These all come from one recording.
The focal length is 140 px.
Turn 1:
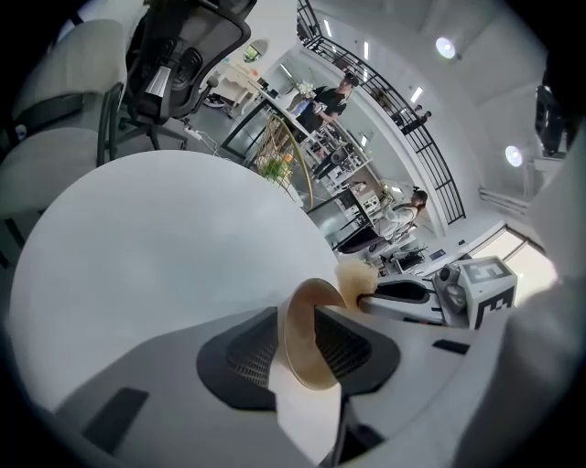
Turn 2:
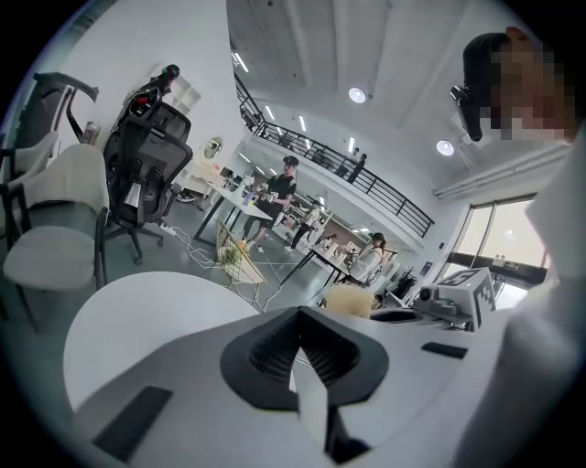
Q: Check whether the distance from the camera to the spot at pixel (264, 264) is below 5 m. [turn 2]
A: yes
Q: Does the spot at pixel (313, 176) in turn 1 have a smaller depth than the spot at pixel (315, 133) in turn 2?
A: yes
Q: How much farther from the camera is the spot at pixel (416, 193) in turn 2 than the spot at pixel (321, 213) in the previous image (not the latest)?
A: 1.34 m
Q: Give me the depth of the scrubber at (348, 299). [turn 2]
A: 0.12 m
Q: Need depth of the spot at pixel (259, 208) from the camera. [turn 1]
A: 0.22 m
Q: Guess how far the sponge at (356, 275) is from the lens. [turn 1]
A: 0.15 m
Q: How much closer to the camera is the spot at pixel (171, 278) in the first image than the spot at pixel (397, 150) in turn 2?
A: 3.53 m
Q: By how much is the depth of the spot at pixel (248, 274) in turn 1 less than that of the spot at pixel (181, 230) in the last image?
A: 1.40 m
